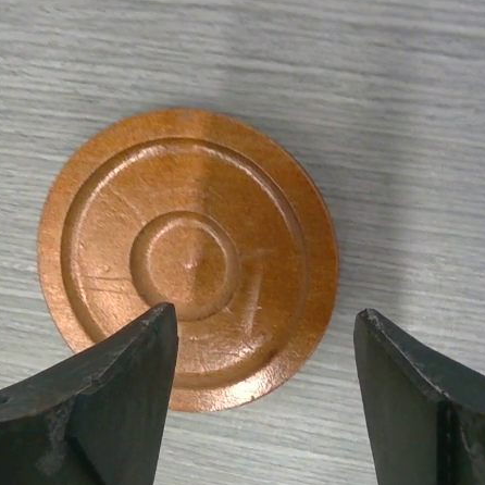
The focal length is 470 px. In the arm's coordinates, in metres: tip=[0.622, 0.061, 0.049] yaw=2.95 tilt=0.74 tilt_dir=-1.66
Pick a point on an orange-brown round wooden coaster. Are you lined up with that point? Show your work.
Orange-brown round wooden coaster: pixel (185, 223)
Where the gripper would land if it went straight down: (270, 305)
Offset right in the image: about -0.031 m
Offset up in the image: about 0.029 m
Image right, in the arm's axes = (cos(yaw), sin(yaw)) = (cos(2.95), sin(2.95)) = (-0.982, 0.190)
Image up, in the arm's axes = (-sin(yaw), cos(yaw)) = (-0.190, -0.982)
Move = offset right * image right + offset up * image up = -0.031 * (-0.982, 0.190) + 0.029 * (-0.190, -0.982) = (0.025, -0.034) m
Target = tip + move = (0.622, 0.061) + (0.025, -0.034) = (0.647, 0.027) m
Distance to move = sqrt(0.025^2 + (-0.034)^2) = 0.042 m
Lined up (within 0.02 m)? 0.042 >= 0.02, so no
